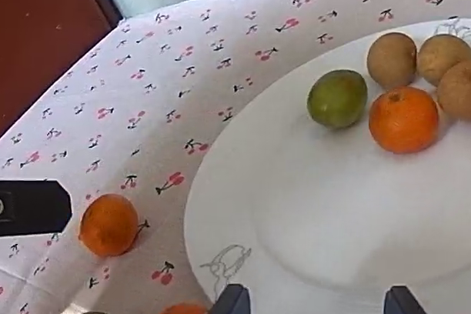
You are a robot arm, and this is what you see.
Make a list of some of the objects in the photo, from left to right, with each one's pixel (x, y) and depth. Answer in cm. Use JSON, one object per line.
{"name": "orange fruit", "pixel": [108, 227], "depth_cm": 27.2}
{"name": "green fruit", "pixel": [337, 100], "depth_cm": 27.5}
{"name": "brown round fruit", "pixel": [392, 58], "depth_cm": 28.5}
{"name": "orange fruit", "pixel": [402, 120], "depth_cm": 24.6}

